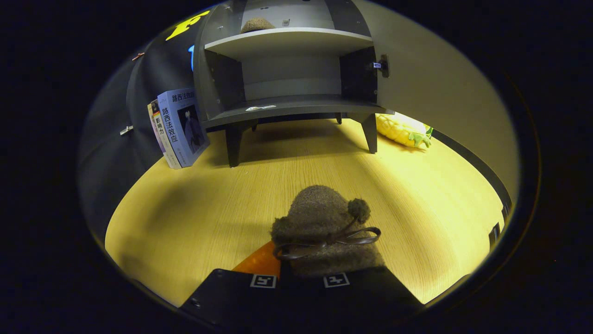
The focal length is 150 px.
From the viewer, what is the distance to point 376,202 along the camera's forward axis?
0.690 ft

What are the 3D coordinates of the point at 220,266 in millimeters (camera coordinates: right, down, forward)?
(-100, 134, 135)

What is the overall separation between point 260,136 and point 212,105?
212 mm

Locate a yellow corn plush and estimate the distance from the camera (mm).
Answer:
[403,131], 331 mm

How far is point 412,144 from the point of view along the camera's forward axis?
34.1 centimetres

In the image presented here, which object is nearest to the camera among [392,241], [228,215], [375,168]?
[392,241]

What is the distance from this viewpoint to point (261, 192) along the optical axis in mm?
246

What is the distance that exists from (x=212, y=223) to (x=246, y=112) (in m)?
0.21

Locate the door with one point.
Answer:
(444, 88)

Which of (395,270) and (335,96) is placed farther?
(335,96)

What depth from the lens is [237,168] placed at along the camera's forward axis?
31.2 cm

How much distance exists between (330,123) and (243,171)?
36.8 centimetres

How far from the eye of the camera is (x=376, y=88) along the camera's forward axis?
0.765ft

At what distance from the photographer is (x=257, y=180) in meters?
0.27

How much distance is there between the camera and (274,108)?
0.24m

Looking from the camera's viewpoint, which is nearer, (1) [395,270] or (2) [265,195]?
(1) [395,270]

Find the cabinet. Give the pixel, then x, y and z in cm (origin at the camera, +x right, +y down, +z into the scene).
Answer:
(287,61), at (-4.0, -43.3, 37.5)

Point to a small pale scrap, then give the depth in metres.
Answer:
[258, 108], 0.253 metres

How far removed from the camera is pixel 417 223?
0.536 ft

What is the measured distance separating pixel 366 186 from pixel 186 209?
32.5 centimetres

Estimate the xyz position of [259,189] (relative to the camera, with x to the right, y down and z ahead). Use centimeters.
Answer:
(-7.0, 3.2, 25.2)
